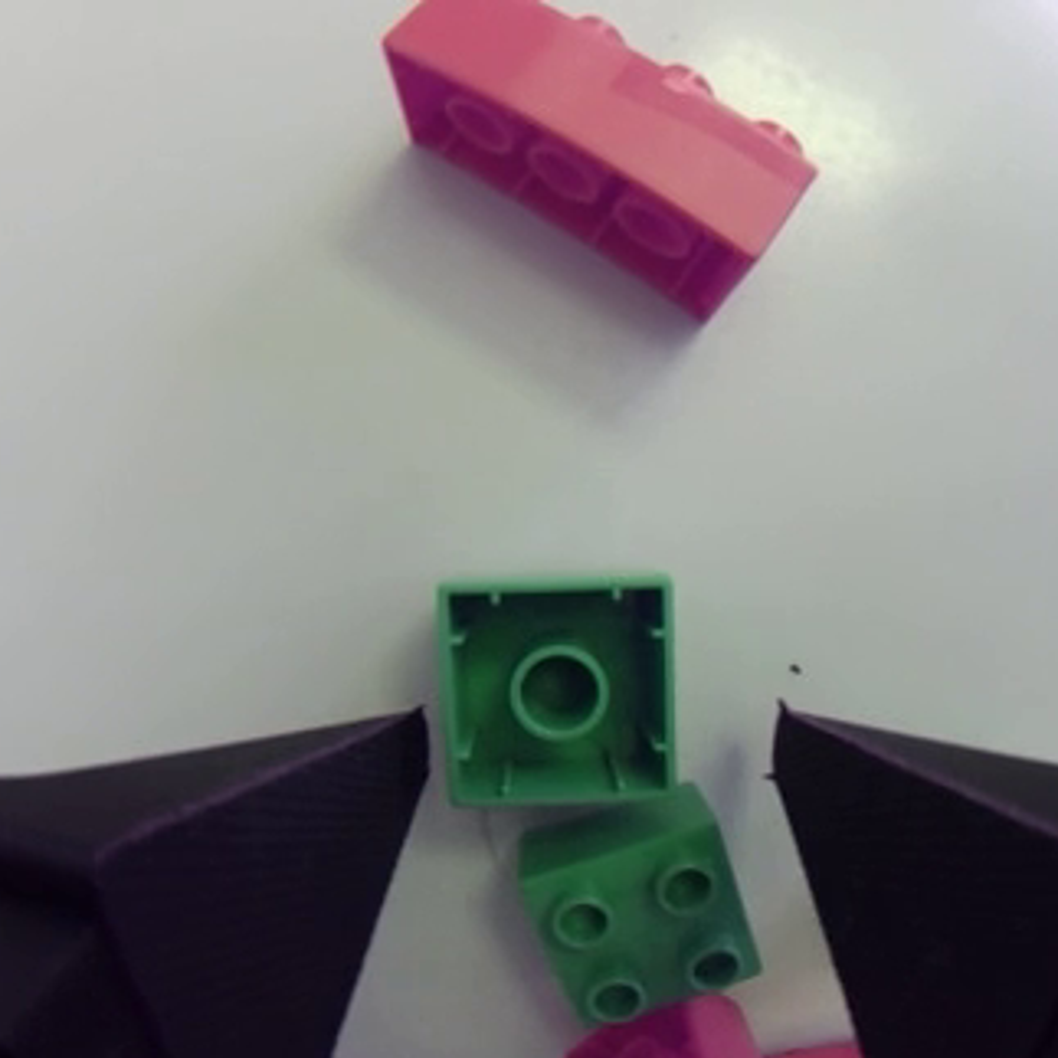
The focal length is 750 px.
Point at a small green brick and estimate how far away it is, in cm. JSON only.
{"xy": [551, 643], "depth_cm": 10.1}
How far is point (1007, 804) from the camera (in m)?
0.054
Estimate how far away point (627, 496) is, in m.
0.121
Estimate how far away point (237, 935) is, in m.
0.062
